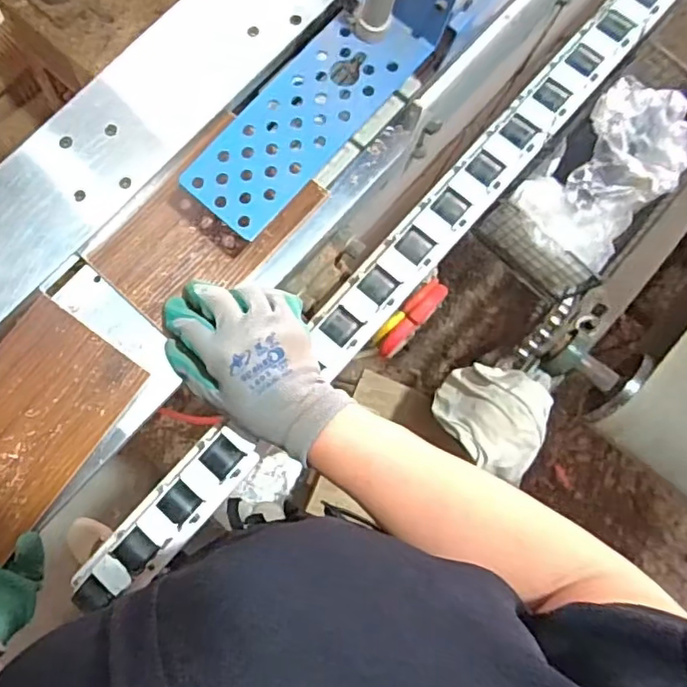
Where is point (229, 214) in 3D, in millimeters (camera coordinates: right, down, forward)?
(-94, -100, 456)

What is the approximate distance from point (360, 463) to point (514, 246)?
14.79 inches

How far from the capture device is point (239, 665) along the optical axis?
0.733 feet

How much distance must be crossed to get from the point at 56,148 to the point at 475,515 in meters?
0.435

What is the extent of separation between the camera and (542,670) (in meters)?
0.223

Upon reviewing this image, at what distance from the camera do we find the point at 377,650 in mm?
226

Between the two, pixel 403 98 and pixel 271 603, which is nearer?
pixel 271 603

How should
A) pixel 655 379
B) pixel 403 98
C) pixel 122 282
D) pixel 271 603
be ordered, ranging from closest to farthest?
pixel 271 603 < pixel 122 282 < pixel 403 98 < pixel 655 379

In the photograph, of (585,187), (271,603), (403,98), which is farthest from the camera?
(585,187)

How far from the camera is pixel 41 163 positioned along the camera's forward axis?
0.471 m

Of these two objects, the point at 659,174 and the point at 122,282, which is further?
the point at 659,174

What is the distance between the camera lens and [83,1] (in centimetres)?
88.2

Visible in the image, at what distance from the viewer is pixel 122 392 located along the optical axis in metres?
0.459

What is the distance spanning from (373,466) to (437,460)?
0.042 meters

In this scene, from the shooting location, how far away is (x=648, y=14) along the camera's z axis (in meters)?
0.617

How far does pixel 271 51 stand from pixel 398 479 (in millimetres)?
382

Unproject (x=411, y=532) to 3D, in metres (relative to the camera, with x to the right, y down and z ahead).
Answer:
(0.038, 0.124, 0.408)

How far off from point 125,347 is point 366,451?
213 mm

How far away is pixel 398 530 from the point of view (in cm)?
41.1

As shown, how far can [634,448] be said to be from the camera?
0.802 metres

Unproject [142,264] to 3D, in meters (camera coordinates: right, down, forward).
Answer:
(-0.175, -0.067, 0.485)

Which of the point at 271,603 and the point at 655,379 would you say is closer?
the point at 271,603

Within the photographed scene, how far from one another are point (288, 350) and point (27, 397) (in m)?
0.217
